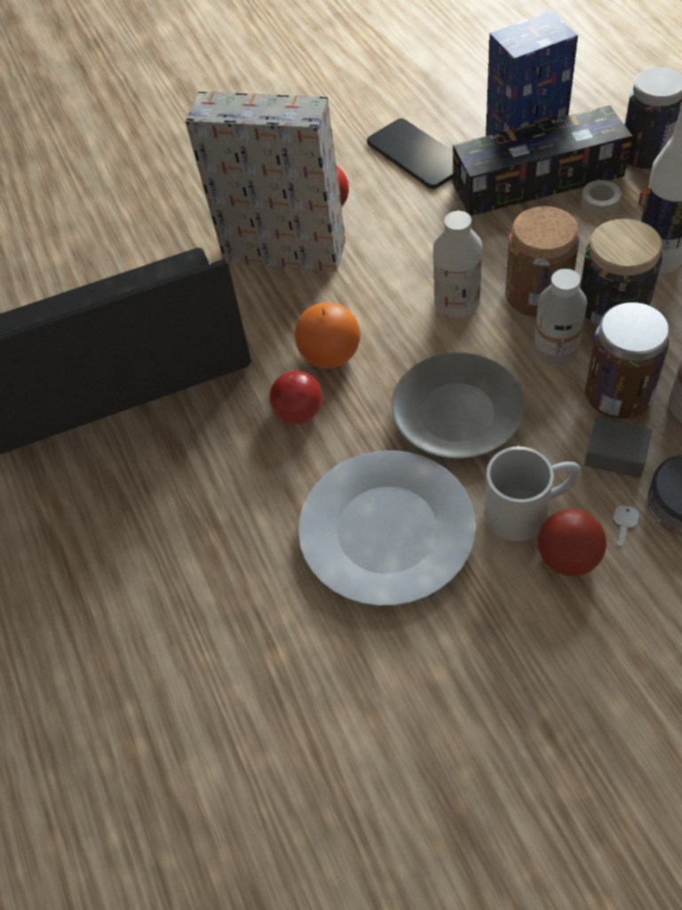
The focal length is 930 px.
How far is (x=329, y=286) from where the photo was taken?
3.949 feet

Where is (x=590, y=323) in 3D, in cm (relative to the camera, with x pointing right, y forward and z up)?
(30.1, 112.7, 15.8)

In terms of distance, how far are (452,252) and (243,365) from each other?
0.282 metres

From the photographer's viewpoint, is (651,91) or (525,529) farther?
(651,91)

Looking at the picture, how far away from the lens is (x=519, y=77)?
1183 millimetres

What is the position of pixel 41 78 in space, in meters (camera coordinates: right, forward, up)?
(-0.490, 1.528, 0.615)

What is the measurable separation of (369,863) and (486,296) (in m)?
0.676

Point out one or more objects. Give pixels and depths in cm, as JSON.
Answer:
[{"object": "box", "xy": [529, 73], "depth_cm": 118.4}, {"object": "jar", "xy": [627, 360], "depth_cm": 96.5}]

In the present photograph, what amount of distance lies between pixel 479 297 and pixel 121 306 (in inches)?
17.43

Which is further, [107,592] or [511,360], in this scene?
[511,360]

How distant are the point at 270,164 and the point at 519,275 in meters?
0.319

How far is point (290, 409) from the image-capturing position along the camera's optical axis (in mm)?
1045

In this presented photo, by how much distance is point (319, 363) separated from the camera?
43.14 inches

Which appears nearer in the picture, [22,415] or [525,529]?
[525,529]

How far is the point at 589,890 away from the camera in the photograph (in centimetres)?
78.5

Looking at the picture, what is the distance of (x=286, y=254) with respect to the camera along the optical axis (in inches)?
47.60

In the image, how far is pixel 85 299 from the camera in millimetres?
1217

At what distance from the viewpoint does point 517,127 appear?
124.5 centimetres
